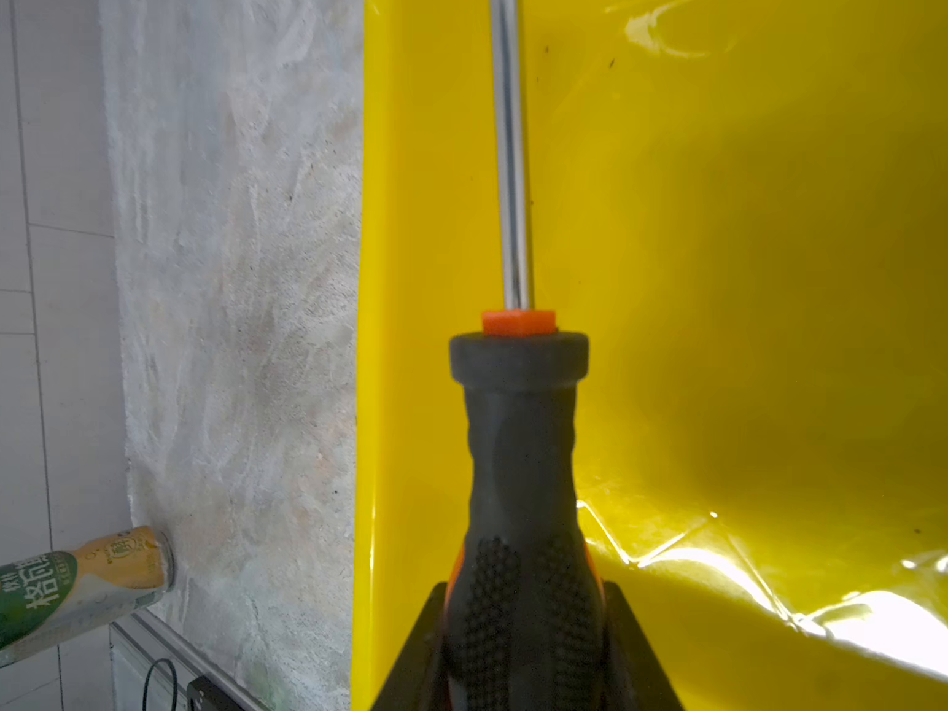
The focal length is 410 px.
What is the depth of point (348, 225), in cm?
23.4
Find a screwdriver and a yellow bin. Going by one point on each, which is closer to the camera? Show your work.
Screwdriver: pixel (524, 597), depth ≈ 6.7 cm
Yellow bin: pixel (835, 177), depth ≈ 11.9 cm
Depths: 6.7 < 11.9
Closer: screwdriver
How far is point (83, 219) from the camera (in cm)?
43.7
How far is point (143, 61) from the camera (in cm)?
36.5
